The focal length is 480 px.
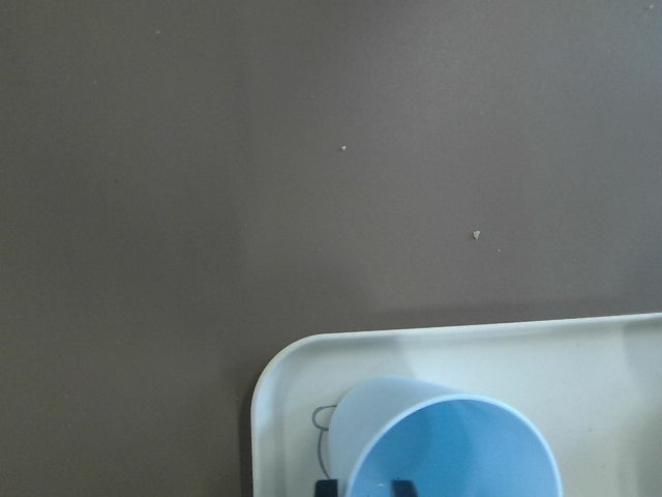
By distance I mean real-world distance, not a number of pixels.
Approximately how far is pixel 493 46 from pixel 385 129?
80 mm

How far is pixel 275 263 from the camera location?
238 millimetres

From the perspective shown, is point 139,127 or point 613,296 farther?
point 613,296

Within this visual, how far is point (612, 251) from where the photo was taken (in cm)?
26.8

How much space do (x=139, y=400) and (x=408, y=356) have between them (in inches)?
5.16

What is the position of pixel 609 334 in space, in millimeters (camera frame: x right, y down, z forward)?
(152, 46, 263)

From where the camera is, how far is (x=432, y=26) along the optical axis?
26.0 centimetres

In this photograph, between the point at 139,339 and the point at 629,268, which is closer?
the point at 139,339

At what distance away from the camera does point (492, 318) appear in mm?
254

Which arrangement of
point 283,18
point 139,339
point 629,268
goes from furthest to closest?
point 629,268
point 283,18
point 139,339

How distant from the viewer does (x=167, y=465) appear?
22.4cm

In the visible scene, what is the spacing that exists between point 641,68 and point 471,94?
109 mm

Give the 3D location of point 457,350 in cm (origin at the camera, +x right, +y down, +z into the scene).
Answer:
(6.5, 5.1, 24.9)

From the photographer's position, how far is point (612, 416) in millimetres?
260

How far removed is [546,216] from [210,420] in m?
0.204

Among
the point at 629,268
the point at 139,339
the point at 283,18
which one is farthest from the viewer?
the point at 629,268

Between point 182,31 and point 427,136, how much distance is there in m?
0.135

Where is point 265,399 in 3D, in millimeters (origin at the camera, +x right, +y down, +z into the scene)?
(-32, 71, 231)

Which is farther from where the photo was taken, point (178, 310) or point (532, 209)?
point (532, 209)

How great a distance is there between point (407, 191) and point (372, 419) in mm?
116

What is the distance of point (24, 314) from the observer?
0.718 feet

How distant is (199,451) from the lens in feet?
0.744

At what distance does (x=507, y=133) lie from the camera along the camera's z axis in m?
0.263
